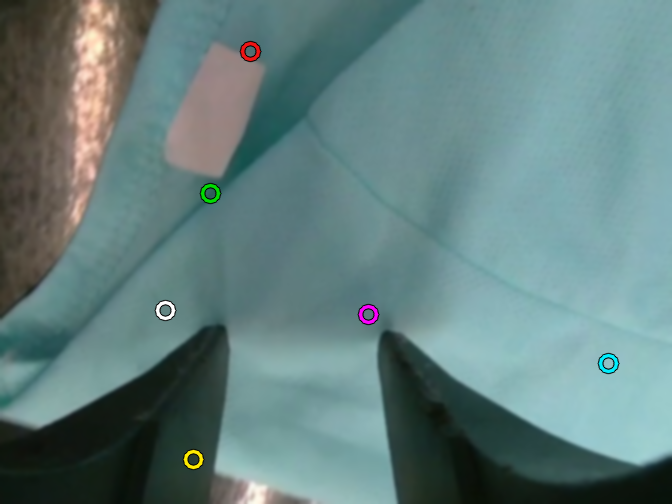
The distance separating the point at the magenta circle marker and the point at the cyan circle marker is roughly 7.3 centimeters.
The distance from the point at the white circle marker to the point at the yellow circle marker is 5.0 centimeters.
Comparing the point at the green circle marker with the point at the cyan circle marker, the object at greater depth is the point at the cyan circle marker.
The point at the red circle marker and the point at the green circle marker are 3.5 centimeters apart.
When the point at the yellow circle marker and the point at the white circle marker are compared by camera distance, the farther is the point at the white circle marker.
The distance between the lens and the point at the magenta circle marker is 15.4 centimeters.
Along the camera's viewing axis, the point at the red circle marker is 12.9 centimeters out.
